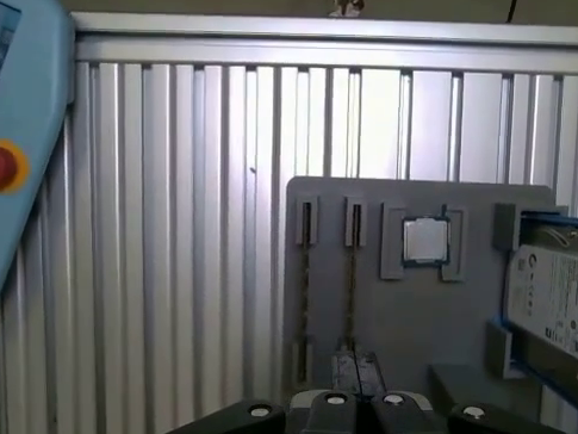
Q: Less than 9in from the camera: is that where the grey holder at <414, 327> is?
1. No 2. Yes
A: 1. No
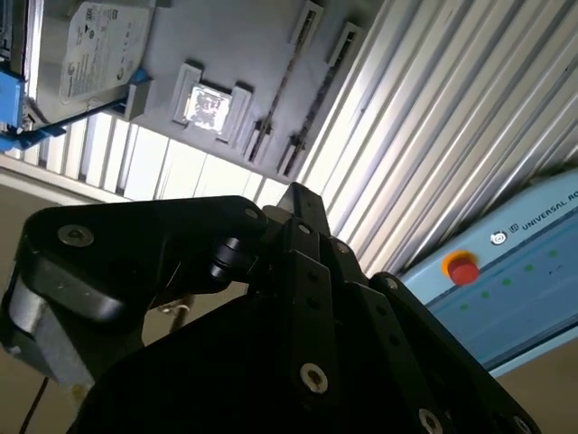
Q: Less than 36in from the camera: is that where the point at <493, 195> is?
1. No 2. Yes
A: 2. Yes
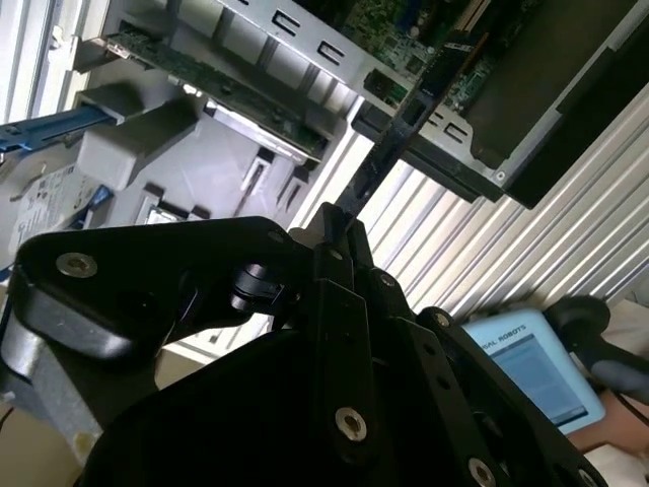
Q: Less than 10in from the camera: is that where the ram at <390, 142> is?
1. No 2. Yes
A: 2. Yes
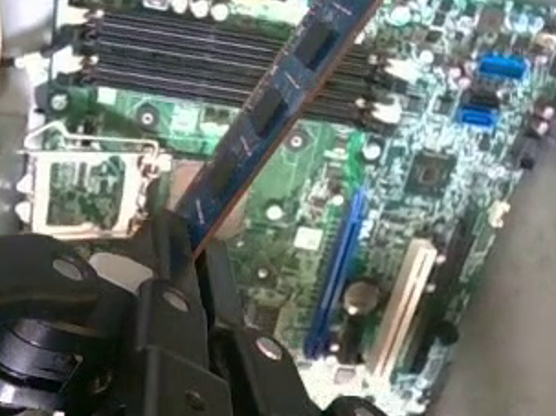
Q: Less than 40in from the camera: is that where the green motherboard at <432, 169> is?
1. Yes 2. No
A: 1. Yes
